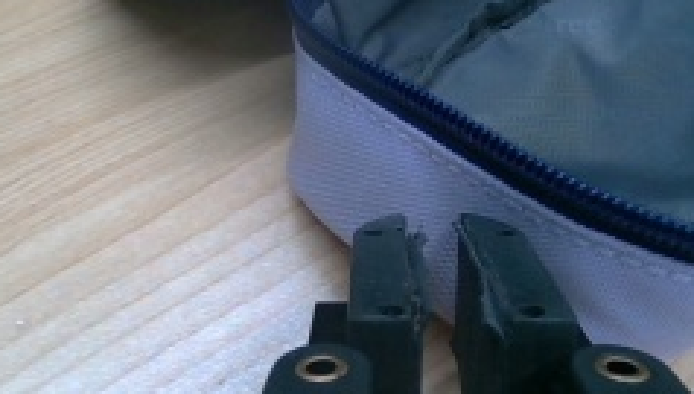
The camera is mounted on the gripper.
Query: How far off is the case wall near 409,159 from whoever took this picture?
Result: about 3.7in
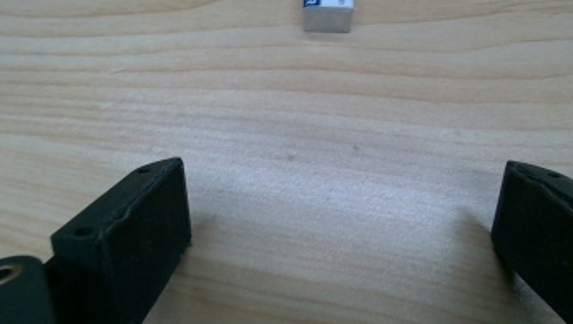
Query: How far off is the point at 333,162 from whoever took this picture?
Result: about 4.3in
